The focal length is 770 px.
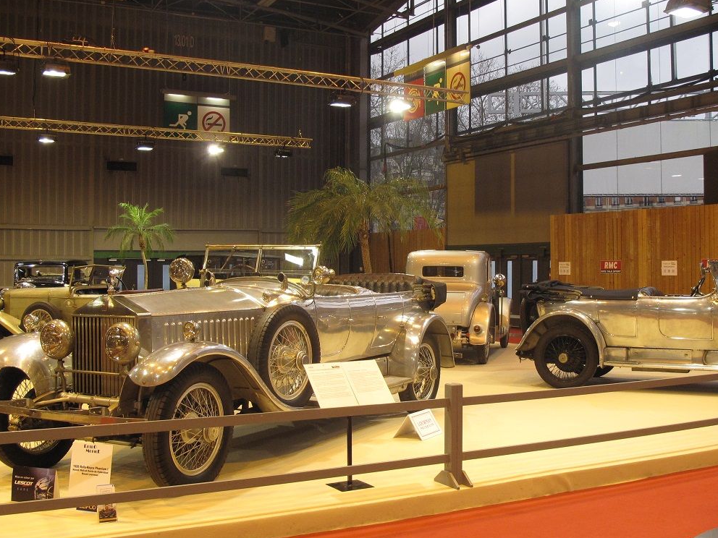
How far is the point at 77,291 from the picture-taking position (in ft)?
38.4

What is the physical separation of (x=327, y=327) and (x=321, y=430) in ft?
3.25

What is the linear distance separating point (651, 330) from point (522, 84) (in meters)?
11.8

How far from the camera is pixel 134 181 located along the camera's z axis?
25730 millimetres

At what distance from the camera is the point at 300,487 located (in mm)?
5101

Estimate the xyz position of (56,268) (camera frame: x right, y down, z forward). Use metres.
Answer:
(-6.23, -0.01, 16.26)

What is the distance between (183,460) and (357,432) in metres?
2.19

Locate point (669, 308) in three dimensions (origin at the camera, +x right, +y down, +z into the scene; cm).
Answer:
(355, 45, 870)

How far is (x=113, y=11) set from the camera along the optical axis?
19.8 m

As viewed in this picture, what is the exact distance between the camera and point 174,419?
176 inches

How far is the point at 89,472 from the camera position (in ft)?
14.0

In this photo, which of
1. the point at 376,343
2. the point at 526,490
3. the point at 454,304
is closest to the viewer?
the point at 526,490

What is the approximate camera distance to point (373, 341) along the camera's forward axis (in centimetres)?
746

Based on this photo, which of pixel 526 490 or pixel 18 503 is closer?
pixel 18 503

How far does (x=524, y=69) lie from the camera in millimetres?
19124

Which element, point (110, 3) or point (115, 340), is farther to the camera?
point (110, 3)

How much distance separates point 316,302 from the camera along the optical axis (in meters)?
6.68

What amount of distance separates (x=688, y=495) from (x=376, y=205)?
15895mm

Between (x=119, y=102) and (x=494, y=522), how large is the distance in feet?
76.6

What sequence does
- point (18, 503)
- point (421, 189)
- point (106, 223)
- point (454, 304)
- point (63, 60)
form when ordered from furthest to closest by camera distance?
point (106, 223) > point (421, 189) > point (63, 60) > point (454, 304) > point (18, 503)

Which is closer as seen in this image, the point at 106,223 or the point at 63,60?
the point at 63,60

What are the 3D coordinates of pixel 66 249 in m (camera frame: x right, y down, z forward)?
(-9.26, -0.63, 24.96)

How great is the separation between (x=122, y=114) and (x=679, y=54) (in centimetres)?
1725
